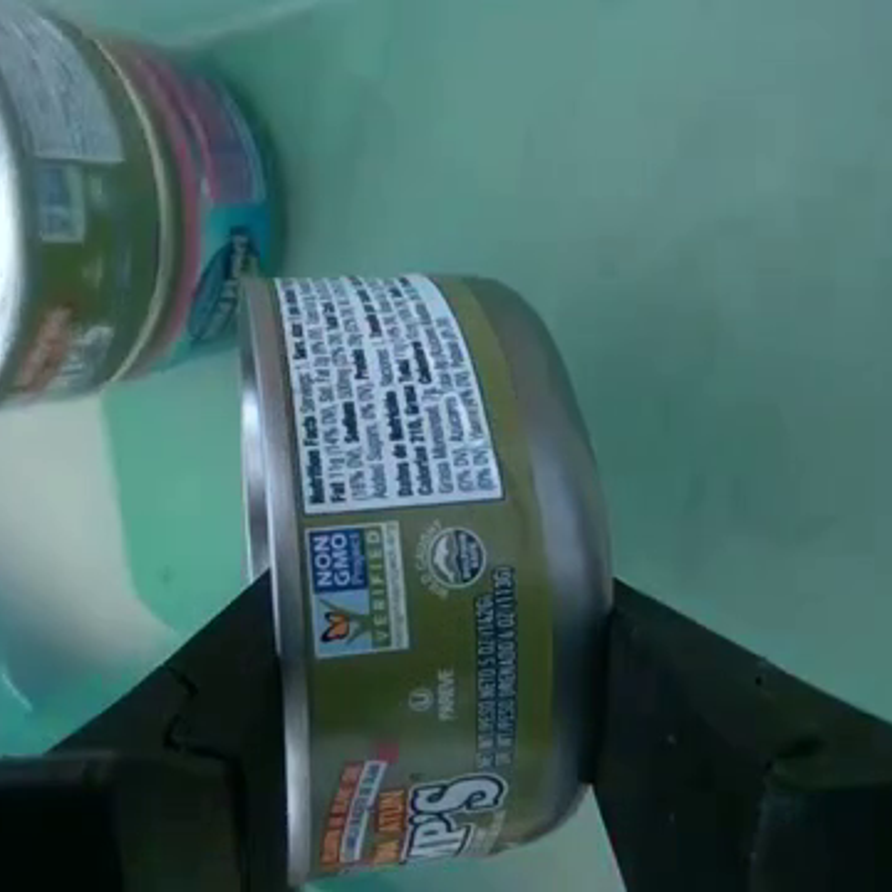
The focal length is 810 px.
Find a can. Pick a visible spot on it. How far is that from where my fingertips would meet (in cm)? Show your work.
Where the fingertips would meet: pixel (439, 595), depth ≈ 11.0 cm
Can: pixel (422, 491), depth ≈ 8.5 cm
Forward = object depth − fingertip depth = 8.5 − 11.0 = -2.5 cm
Right of the fingertips ≈ -0.4 cm
Down from the fingertips ≈ -1.5 cm
Total distance = √(forward² + right² + down²) = √((-2.5)² + (-0.4)² + (-1.5)²) = 2.9 cm
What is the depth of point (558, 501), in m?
0.087
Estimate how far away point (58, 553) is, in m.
0.295
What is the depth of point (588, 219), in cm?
16.7
